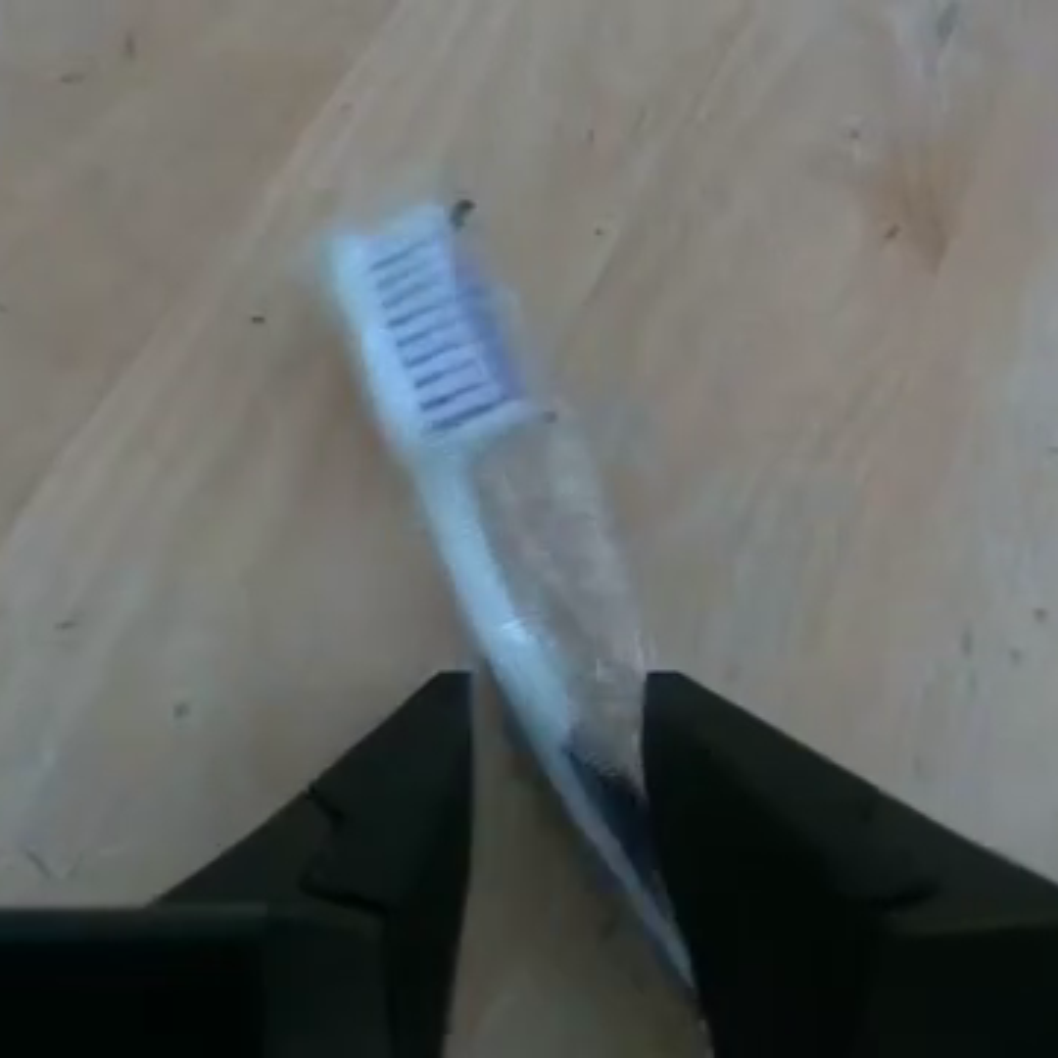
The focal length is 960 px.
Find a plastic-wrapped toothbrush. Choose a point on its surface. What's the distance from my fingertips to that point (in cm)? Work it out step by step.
Where the fingertips would meet: at (551, 705), depth ≈ 11.0 cm
Plastic-wrapped toothbrush: at (486, 442), depth ≈ 10.9 cm
Forward = object depth − fingertip depth = 10.9 − 11.0 = -0.1 cm
Right of the fingertips ≈ -0.7 cm
Down from the fingertips ≈ -3.0 cm
Distance = √(forward² + right² + down²) = √((-0.1)² + (-0.7)² + (-3.0)²) = 3.1 cm
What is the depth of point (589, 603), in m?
0.107
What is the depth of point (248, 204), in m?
0.114
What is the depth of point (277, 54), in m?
0.122
